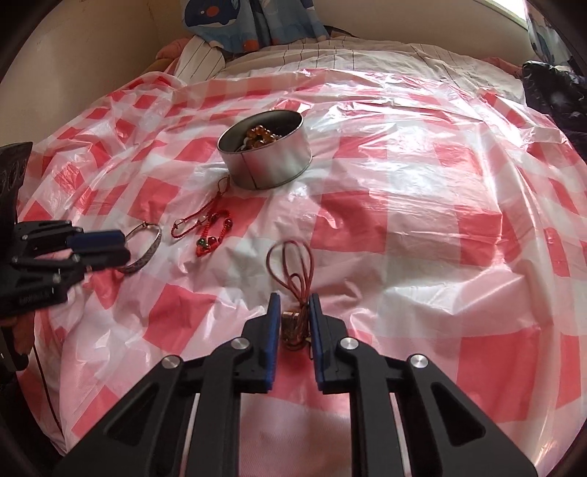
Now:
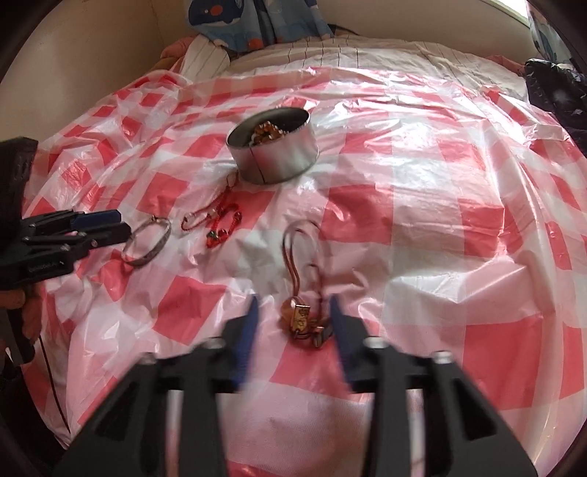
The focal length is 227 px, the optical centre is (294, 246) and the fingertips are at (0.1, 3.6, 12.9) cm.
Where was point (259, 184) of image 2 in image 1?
[250, 189]
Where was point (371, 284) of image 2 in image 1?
[364, 295]
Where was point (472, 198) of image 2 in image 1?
[469, 204]
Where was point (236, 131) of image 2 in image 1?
[228, 135]
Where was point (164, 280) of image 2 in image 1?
[155, 289]
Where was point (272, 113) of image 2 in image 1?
[264, 117]
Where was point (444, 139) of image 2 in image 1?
[440, 143]
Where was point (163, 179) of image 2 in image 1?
[154, 184]
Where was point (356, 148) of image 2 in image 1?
[350, 152]
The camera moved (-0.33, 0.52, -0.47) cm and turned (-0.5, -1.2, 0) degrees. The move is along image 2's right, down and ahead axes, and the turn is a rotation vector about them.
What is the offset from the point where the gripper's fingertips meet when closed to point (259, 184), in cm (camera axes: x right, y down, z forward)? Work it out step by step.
In image 1: (250, 189)
Lens distortion: small
Corrected for the turn = (250, 189) rotated by (0.5, 1.2, 0) degrees = (255, 187)
Shift in x = 255 - 259 = -4 px, too small to triangulate
Depth by eye ~ 23.3 cm
Right of the camera ~ -3.8 cm
Down from the camera ~ -6.6 cm
From the fingertips = (right, down, depth) - fingertips = (-3.8, -6.6, 23.3) - (0.1, 3.6, 12.9) = (-3.9, -10.2, 10.4) cm
Would the fingertips close on that exact spot? no
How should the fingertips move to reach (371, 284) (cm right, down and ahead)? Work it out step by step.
In image 1: (364, 295)
Lens distortion: small
Corrected for the turn = (364, 295) rotated by (0.5, 1.2, 0) degrees = (369, 293)
Shift in y = 293 - 284 = 9 px, too small to triangulate
Depth by eye ~ 14.2 cm
Right of the camera ~ 5.0 cm
Down from the camera ~ 2.5 cm
From the fingertips = (right, down, depth) - fingertips = (5.0, 2.5, 14.2) - (0.1, 3.6, 12.9) = (4.9, -1.1, 1.3) cm
Would the fingertips close on that exact spot? no
